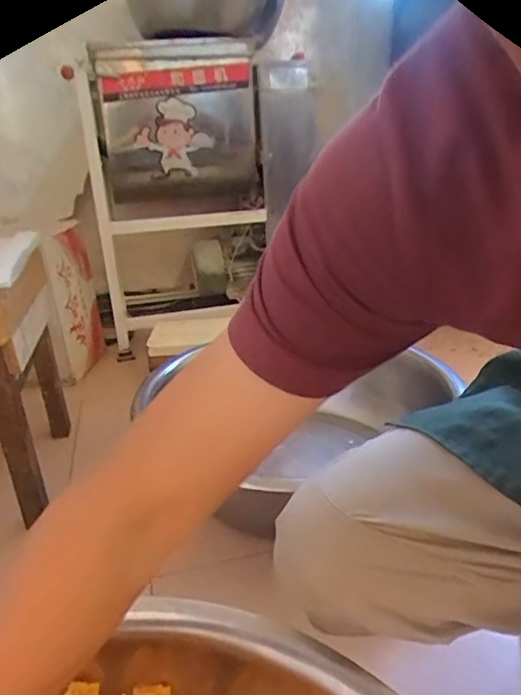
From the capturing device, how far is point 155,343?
121.3 cm

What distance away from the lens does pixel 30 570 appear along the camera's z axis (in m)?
0.298

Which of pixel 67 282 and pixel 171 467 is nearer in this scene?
pixel 171 467

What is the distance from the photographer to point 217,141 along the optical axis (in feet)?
4.275

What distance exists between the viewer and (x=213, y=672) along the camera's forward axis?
535 mm

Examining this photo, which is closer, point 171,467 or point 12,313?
point 171,467

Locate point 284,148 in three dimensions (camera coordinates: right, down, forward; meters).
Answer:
(0.060, -0.495, 1.304)

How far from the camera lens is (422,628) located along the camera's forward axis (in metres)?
0.408

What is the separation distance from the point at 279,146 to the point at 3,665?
121.9cm

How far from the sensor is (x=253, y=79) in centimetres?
123.8

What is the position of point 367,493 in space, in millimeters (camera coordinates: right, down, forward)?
(88, 121, 436)

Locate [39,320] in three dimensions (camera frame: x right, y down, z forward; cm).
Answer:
(-36.7, -4.5, 87.0)

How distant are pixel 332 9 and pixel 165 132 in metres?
0.691

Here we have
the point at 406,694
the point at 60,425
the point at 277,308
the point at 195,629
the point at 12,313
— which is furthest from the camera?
the point at 60,425

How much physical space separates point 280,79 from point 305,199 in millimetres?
1168

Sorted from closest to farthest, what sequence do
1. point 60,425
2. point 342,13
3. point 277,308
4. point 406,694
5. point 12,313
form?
point 277,308
point 406,694
point 12,313
point 60,425
point 342,13

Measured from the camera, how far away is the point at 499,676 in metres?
0.621

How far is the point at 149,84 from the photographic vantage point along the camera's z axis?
4.012ft

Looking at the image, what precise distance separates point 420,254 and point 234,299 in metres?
1.324

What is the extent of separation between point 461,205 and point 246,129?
1.197m

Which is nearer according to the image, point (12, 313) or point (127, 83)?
point (12, 313)

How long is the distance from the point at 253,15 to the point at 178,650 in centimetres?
127.4

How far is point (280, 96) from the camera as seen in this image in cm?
128.8
